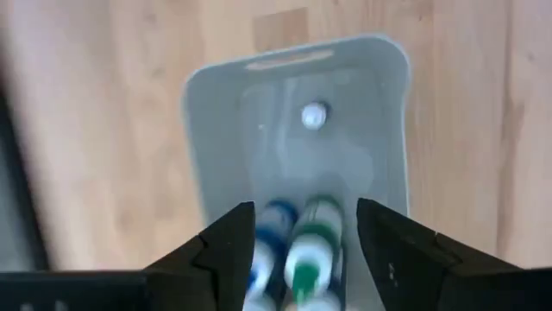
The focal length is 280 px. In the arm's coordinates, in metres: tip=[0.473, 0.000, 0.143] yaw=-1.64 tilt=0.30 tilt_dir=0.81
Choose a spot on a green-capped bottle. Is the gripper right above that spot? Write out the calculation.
Green-capped bottle: pixel (310, 251)
Spot straight below the gripper: (328, 152)
Offset right in the image ≈ -0.004 m
Offset up in the image ≈ -0.051 m
Image right, in the arm's axes = (cos(yaw), sin(yaw)) = (cos(-1.64), sin(-1.64)) = (-0.069, -0.998)
Image up, in the arm's axes = (-sin(yaw), cos(yaw)) = (0.998, -0.069)
Move = offset right × image right + offset up × image up = -0.004 × (-0.069, -0.998) + (-0.051) × (0.998, -0.069) = (-0.051, 0.008) m
New position = tip + move = (0.473, 0.000) + (-0.051, 0.008) = (0.422, 0.008) m
Length of the move = √((-0.051)² + 0.008²) = 0.052 m
Lined up (within 0.02 m)? 0.052 ≥ 0.02, so no
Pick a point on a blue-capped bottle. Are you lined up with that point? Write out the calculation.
Blue-capped bottle: pixel (269, 242)
Spot straight below the gripper: (328, 152)
Offset right in the image ≈ -0.034 m
Offset up in the image ≈ -0.054 m
Image right, in the arm's axes = (cos(yaw), sin(yaw)) = (cos(-1.64), sin(-1.64)) = (-0.069, -0.998)
Image up, in the arm's axes = (-sin(yaw), cos(yaw)) = (0.998, -0.069)
Move = offset right × image right + offset up × image up = -0.034 × (-0.069, -0.998) + (-0.054) × (0.998, -0.069) = (-0.052, 0.038) m
New position = tip + move = (0.473, 0.000) + (-0.052, 0.038) = (0.421, 0.038) m
Length of the move = √((-0.052)² + 0.038²) = 0.064 m
Lined up (within 0.02 m)? 0.064 ≥ 0.02, so no
